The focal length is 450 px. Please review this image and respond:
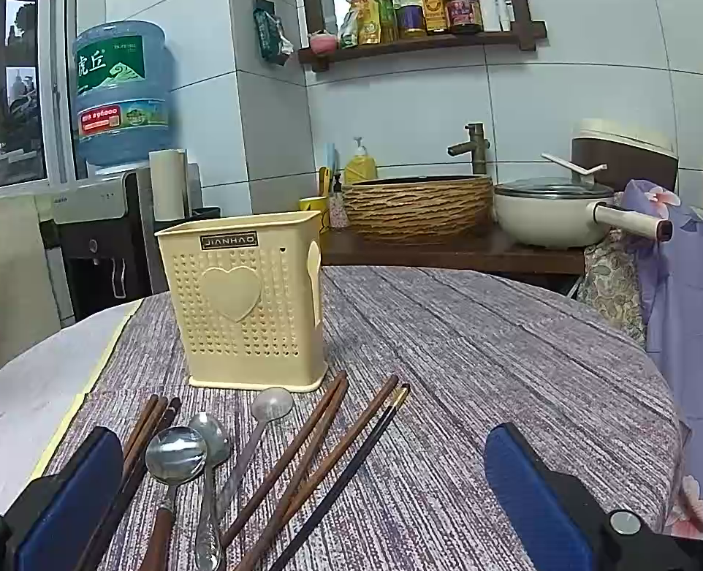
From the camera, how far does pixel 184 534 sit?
222 mm

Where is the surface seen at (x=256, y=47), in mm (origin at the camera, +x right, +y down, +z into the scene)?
(-247, -667, 1113)

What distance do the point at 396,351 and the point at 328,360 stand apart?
0.072 m

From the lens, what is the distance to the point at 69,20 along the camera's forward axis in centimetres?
99.7

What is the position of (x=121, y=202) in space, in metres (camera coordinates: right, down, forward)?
(-0.513, -0.193, 0.909)

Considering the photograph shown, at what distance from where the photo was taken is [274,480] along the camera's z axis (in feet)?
0.901

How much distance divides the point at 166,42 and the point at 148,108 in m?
0.267

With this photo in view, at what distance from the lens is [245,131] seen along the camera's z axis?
108.9 centimetres

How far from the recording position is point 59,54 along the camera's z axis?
39.41 inches

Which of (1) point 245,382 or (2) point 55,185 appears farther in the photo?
(2) point 55,185

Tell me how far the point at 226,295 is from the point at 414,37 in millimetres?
1099

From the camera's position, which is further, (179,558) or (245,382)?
(245,382)

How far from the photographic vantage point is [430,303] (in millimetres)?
614

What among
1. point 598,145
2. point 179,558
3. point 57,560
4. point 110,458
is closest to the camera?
point 57,560

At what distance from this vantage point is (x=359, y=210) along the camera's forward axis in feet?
3.381

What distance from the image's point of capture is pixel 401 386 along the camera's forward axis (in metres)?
0.387

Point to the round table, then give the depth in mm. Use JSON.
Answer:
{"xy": [446, 486], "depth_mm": 260}

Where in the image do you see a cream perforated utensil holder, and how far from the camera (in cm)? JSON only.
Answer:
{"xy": [247, 307], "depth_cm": 38.0}

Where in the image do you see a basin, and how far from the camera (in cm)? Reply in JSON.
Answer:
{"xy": [417, 208], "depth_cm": 95.7}

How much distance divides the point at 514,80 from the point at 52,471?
1369 millimetres

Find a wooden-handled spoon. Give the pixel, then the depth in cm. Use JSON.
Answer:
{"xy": [161, 508], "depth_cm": 23.5}
